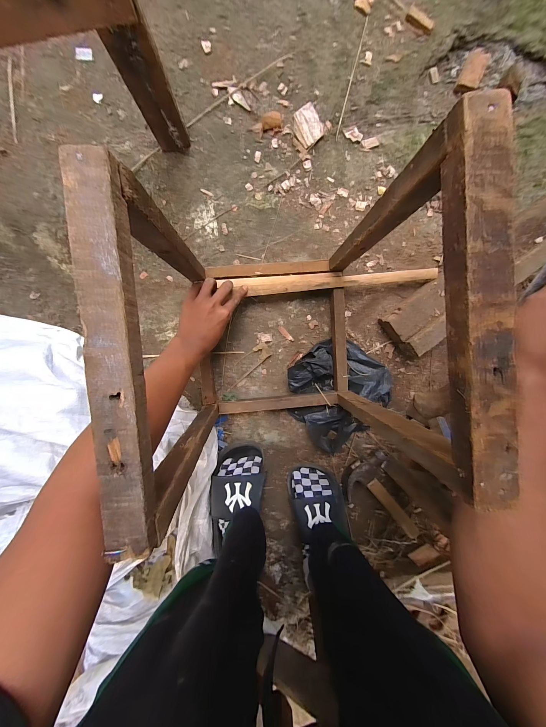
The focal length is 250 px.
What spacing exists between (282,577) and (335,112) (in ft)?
3.338

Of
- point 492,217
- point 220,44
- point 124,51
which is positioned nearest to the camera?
point 492,217

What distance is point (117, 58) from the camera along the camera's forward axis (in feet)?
1.067

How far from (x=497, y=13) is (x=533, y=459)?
85.5 centimetres

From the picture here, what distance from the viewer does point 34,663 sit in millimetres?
145

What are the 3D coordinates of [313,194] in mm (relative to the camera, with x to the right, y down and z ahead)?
(82, -342, 499)

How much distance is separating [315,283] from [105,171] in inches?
14.85

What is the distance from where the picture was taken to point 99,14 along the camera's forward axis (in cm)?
27.5

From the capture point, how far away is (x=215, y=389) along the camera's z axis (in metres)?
0.529

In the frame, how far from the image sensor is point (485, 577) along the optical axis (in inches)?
8.99

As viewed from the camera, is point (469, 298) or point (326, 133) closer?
point (469, 298)

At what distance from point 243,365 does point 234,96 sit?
0.526m

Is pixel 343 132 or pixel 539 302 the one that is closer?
pixel 539 302

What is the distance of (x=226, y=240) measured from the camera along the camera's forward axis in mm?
503

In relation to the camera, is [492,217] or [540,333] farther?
[540,333]

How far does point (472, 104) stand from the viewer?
0.143 m

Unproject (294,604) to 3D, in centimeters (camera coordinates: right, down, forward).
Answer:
(5.2, 58.0, 59.3)

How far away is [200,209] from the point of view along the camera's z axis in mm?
496

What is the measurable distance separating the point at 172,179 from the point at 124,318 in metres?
0.491

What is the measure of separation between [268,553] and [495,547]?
50.5 centimetres

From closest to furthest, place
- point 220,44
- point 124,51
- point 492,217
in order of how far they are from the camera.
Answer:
1. point 492,217
2. point 124,51
3. point 220,44

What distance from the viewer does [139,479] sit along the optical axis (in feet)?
0.526

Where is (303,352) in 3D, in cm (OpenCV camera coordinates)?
(6.5, -2.5, 52.7)
